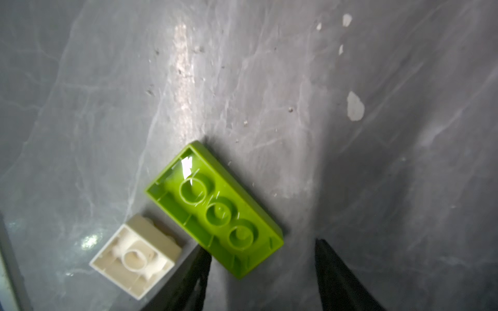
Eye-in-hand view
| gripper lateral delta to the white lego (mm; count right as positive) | -63 |
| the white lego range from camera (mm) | 93 |
